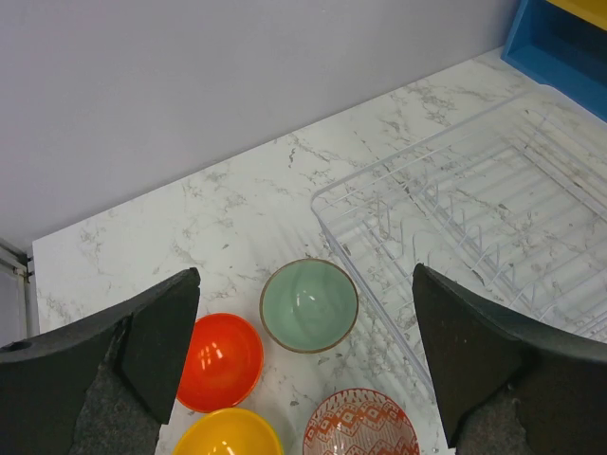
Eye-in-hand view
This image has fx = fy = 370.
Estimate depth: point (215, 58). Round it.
Somewhere near 53 centimeters.
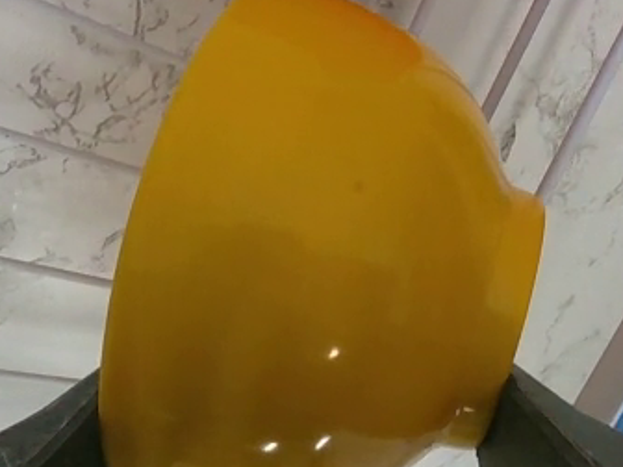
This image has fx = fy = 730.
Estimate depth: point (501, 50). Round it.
Somewhere near 25 centimeters.
